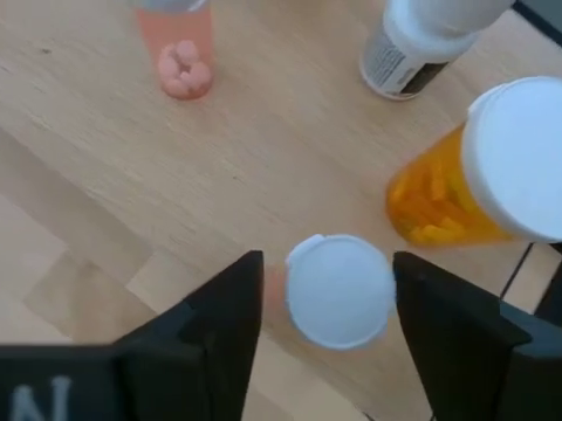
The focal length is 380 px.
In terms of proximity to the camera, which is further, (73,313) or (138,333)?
(73,313)

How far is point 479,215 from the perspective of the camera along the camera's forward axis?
0.338 ft

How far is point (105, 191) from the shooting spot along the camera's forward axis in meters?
0.143

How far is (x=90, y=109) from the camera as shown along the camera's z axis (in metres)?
0.148

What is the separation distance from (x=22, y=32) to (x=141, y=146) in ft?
0.215

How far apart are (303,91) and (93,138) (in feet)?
0.280

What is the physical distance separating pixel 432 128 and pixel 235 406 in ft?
0.448

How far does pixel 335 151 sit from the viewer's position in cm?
15.7

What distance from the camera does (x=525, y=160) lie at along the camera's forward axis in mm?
91

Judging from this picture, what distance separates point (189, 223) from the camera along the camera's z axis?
0.475ft

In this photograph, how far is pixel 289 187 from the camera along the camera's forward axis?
5.96 inches

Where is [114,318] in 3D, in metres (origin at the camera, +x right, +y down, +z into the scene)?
(-0.119, 0.077, 0.273)

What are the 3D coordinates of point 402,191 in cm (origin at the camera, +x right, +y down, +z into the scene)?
(4.5, -0.7, 14.1)

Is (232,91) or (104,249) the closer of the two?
(232,91)

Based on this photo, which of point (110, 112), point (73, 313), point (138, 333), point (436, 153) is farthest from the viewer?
point (73, 313)

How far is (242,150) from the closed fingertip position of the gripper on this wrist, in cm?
6.8

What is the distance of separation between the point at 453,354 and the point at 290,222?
0.278ft

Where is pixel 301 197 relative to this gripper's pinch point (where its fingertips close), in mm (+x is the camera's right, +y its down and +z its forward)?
(-6, -24, 43)

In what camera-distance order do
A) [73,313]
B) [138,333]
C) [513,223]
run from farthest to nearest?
[73,313]
[513,223]
[138,333]

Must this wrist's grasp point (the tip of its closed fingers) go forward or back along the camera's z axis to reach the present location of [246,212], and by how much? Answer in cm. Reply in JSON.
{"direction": "forward", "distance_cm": 3.9}

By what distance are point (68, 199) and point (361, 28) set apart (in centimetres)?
23.8

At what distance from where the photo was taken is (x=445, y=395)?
77 millimetres

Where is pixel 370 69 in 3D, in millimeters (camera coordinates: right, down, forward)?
(38, -60, 160)

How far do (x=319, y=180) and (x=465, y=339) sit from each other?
9.4cm

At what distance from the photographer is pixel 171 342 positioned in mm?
60

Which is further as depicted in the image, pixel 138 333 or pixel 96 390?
pixel 138 333

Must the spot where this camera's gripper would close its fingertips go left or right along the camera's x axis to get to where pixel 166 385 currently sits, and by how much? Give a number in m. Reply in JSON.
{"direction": "left", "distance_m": 0.028}
